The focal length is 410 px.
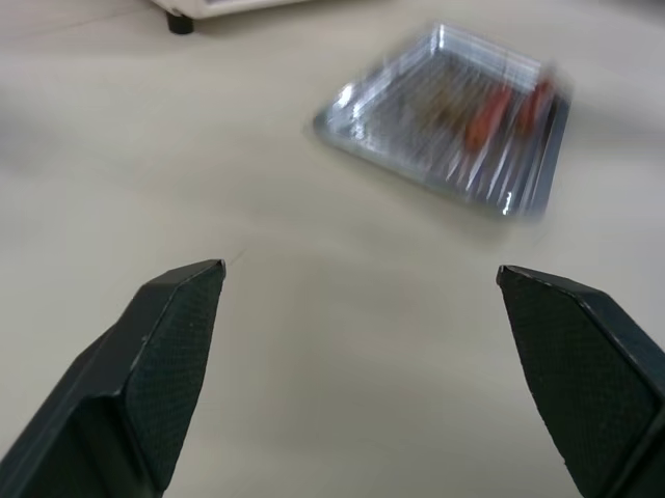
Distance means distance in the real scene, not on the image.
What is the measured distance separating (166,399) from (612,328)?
0.241 ft

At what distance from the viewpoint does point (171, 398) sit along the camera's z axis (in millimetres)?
68

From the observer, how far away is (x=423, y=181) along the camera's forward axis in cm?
25.6

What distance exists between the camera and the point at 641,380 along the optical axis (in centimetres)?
5.8

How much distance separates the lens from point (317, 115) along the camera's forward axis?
0.902 ft

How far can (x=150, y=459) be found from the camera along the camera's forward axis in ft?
0.203

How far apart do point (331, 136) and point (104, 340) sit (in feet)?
0.735

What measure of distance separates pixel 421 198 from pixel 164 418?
0.205 meters

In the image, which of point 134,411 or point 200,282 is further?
point 200,282

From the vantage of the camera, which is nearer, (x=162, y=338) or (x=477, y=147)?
(x=162, y=338)

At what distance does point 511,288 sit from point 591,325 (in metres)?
0.028

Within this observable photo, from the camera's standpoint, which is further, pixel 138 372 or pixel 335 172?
pixel 335 172

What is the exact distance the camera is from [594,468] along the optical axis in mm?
66

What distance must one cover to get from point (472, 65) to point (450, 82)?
51 mm

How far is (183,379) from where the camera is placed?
0.073 metres

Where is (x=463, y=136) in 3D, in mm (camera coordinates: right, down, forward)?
(95, -83, 294)

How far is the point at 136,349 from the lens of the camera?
0.061 m

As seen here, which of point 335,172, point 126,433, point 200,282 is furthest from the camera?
point 335,172

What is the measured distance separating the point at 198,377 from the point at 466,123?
0.284 meters

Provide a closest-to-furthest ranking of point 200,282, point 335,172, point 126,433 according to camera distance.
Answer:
1. point 126,433
2. point 200,282
3. point 335,172

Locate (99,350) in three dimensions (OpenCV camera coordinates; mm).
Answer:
(-35, 15, 61)

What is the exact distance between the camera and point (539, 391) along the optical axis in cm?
8.1

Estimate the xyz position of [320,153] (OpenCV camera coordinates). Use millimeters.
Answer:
(-7, -61, 254)
